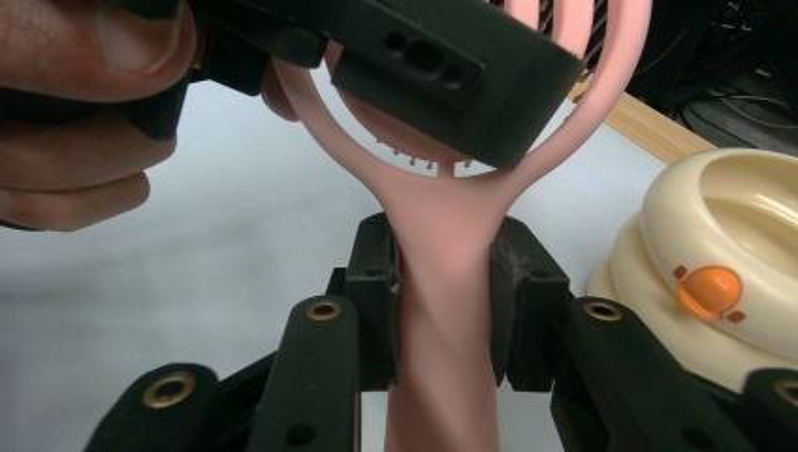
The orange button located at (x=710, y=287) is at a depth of 14.9 centimetres.
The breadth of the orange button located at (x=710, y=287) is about 2.0 centimetres.
